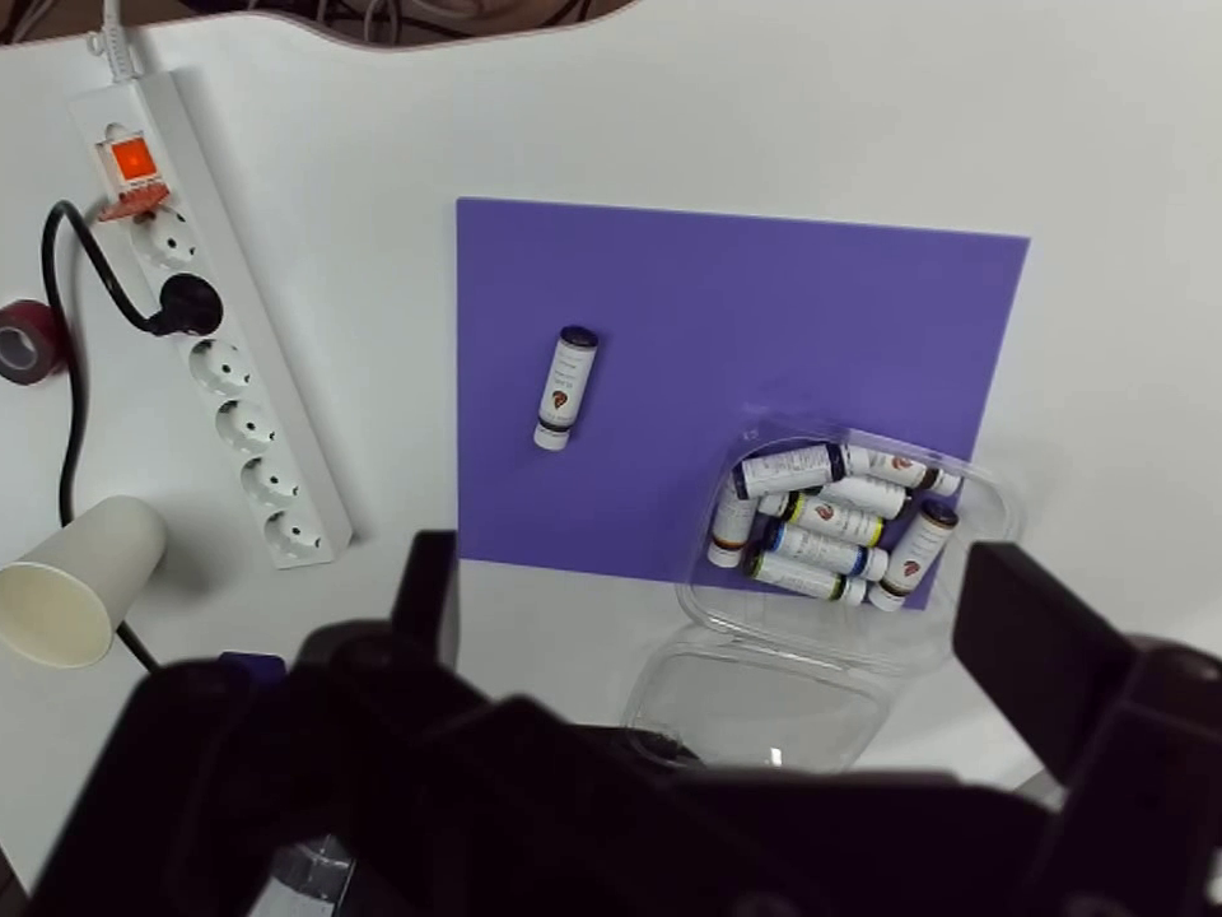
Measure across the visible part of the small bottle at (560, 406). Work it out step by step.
Real size ≈ 8.3 cm
Opposite edges: (549, 450), (581, 328)
Size in the image = sqrt((581 - 549)^2 + (450 - 328)^2) = 126 px
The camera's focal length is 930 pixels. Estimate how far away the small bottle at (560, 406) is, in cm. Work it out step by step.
Distance from the camera = focal length * real size / size in the image = 930 * 8.3 / 126 = 61.3 cm
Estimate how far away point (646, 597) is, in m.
0.673
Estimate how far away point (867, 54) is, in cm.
48.9
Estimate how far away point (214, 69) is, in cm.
53.9
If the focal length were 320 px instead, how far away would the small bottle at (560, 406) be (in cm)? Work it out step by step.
Distance from the camera = focal length * real size / size in the image = 320 * 8.3 / 126 = 21.1 cm
